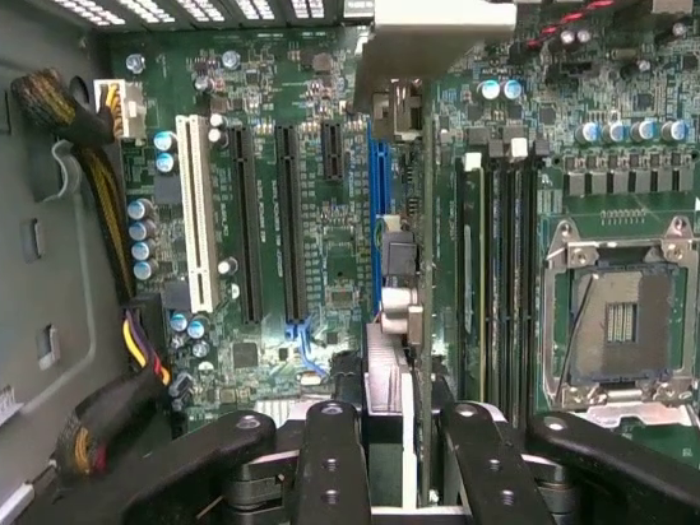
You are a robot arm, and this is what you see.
Q: What would you say the width of the empty processor socket seen at (617, 321) is?
A: Close to 4.5 cm.
Q: How long would a straight line from the green motherboard seen at (284, 79) to the empty processor socket seen at (617, 321) be?
A: Straight line: 19.6 cm.
